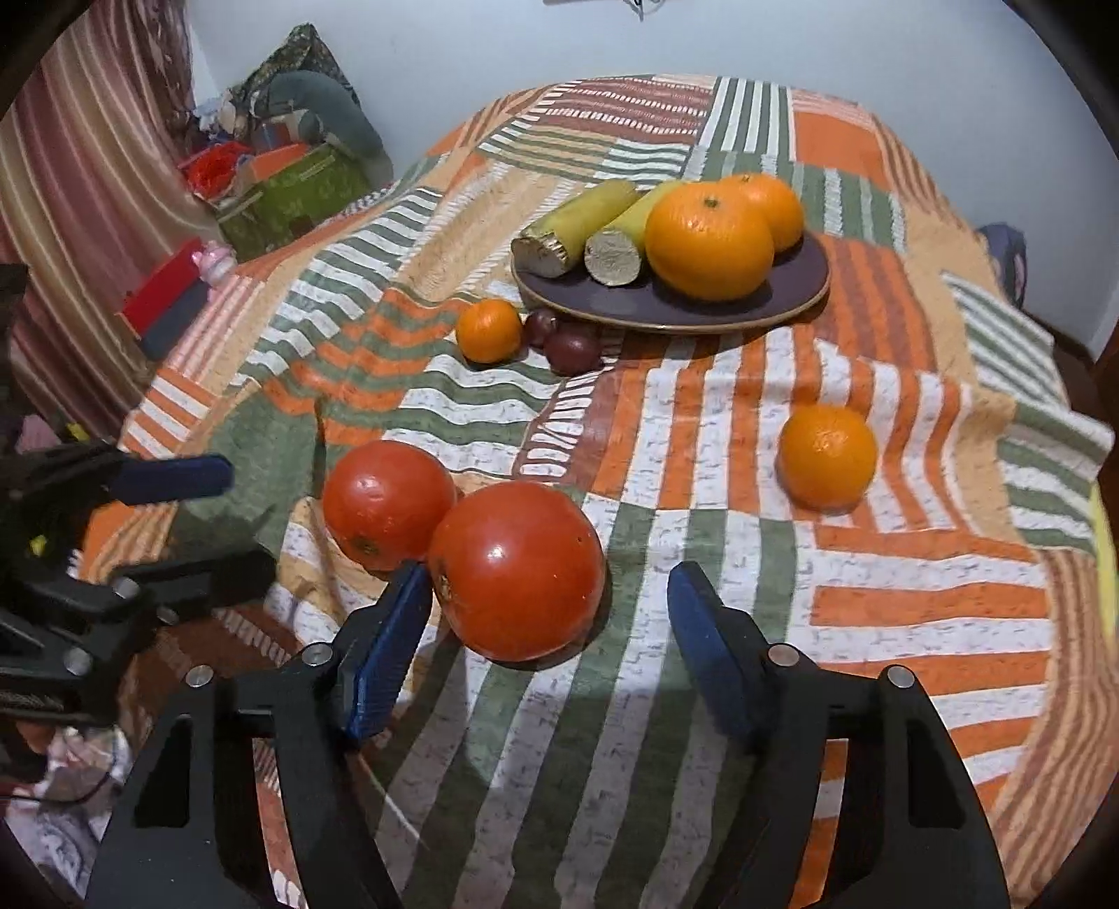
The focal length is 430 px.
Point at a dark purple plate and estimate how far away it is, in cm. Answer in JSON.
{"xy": [794, 289], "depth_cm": 18.7}
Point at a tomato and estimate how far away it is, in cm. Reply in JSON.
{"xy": [515, 560], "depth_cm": 10.0}
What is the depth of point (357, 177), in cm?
124.5
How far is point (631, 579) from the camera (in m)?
0.127
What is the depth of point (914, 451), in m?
0.135
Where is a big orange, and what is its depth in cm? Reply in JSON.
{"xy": [708, 244], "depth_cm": 16.8}
